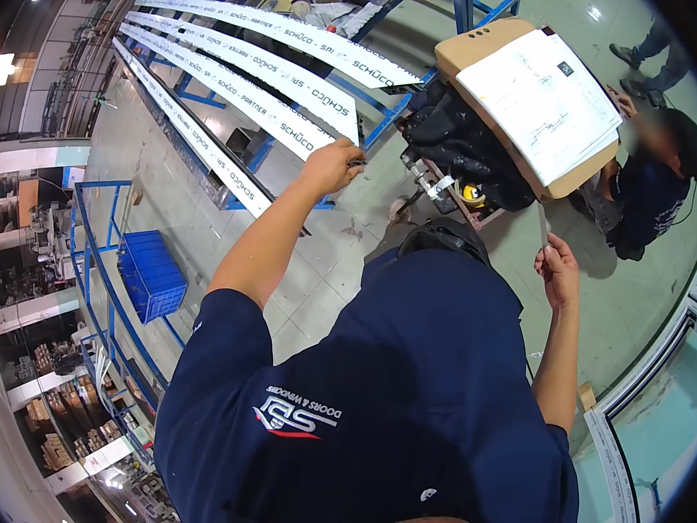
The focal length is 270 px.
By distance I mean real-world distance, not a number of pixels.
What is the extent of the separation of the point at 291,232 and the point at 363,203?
106.8 cm

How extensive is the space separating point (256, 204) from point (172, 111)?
59.7 cm

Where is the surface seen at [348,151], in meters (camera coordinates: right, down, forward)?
(0.002, -0.204, 0.471)

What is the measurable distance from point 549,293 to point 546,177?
23.5 centimetres

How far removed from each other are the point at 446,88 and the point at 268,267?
61.0 centimetres

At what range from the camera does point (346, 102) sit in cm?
51.9

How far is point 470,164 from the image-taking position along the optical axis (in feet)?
1.87

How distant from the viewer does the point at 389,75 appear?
470 millimetres

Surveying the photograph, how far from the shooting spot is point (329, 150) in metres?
0.47

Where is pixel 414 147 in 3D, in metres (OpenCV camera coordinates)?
(0.169, -0.287, 0.622)

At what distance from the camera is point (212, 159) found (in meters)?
0.68

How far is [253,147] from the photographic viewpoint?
675 millimetres

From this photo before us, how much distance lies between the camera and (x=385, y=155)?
1327 mm

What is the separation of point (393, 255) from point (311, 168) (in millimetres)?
260

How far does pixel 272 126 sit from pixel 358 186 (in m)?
0.86

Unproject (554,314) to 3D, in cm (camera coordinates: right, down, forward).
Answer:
(40.5, 10.0, 40.1)

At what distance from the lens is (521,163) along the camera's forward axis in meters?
0.48

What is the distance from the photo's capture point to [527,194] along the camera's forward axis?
0.53 m
